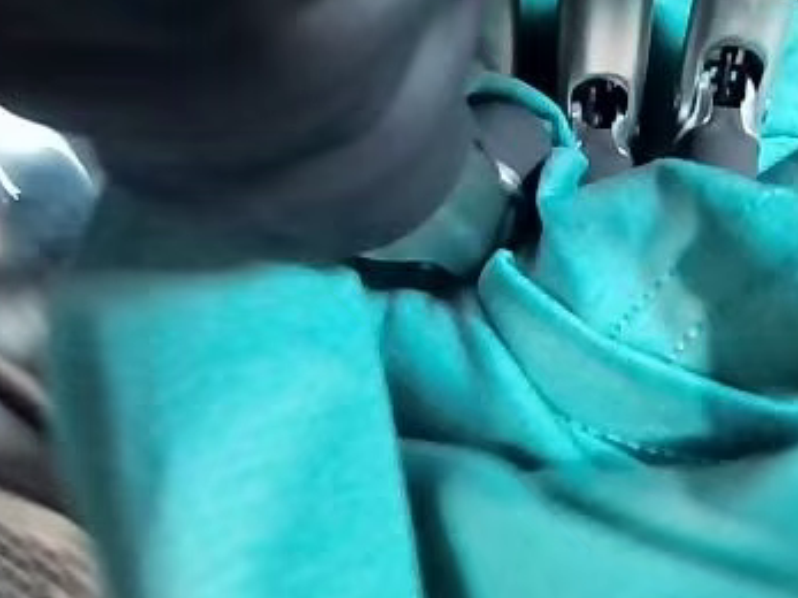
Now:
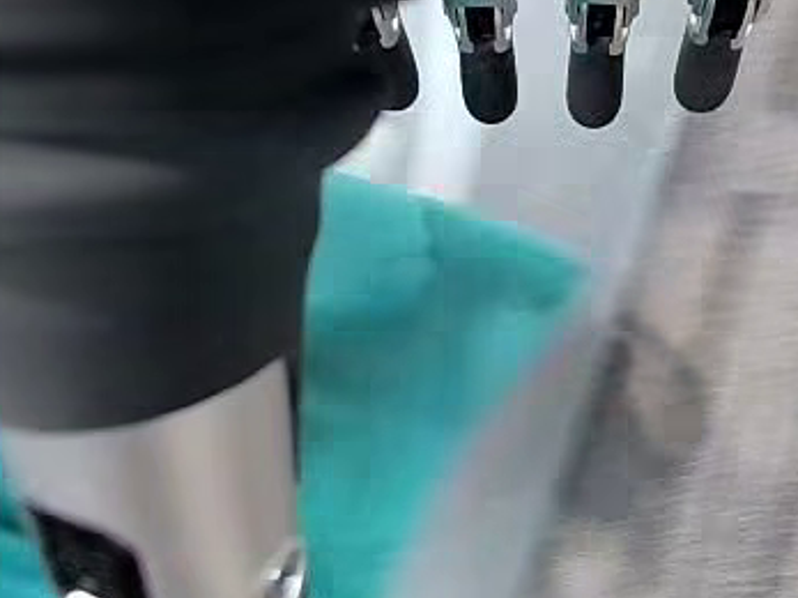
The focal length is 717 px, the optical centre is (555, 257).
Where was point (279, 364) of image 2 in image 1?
on the gripper
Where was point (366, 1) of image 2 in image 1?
on the gripper
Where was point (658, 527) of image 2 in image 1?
out of view
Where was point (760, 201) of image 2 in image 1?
out of view
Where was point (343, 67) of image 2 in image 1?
on the gripper
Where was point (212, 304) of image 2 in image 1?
on the gripper
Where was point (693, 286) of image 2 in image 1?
out of view
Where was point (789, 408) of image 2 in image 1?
out of view
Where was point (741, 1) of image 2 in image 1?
on the gripper
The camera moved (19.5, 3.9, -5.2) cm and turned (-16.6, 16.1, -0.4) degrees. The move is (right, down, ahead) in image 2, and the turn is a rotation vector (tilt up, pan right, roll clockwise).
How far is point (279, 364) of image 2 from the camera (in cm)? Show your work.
Same point in image 1: it moves with the camera, so can't triangulate
Estimated depth ≈ 7.2 cm
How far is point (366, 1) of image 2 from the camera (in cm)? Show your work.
Same point in image 1: it moves with the camera, so can't triangulate
Estimated depth ≈ 6.0 cm
